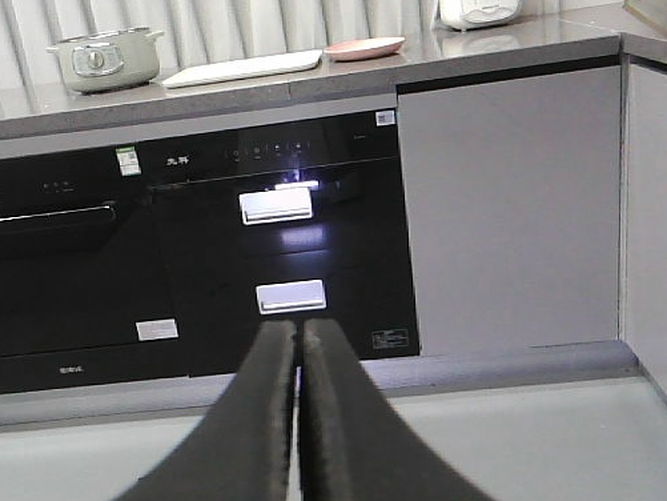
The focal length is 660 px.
(1) Find the distance between pixel (453, 312) and the camera. No need to be exact. Tell me briefly.
Solution: Pixel (453, 312) sits about 1.6m away.
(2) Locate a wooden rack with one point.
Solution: There isn't a wooden rack in this view.
